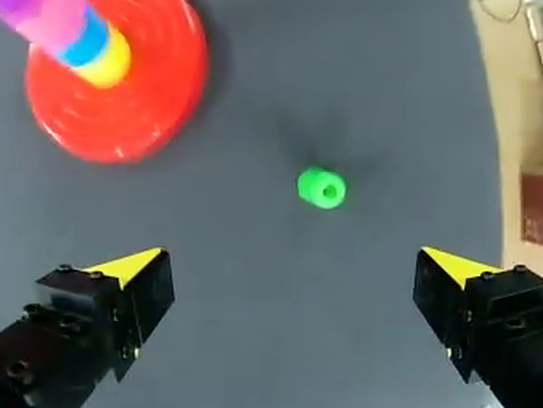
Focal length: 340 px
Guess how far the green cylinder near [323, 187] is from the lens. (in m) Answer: 0.243 metres
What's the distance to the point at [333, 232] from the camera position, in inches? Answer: 11.8 inches
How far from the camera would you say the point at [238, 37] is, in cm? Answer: 26.9 centimetres
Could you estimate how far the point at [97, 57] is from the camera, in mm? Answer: 190 millimetres
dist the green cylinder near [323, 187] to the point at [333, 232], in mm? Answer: 70 millimetres
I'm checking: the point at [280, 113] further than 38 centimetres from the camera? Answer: No
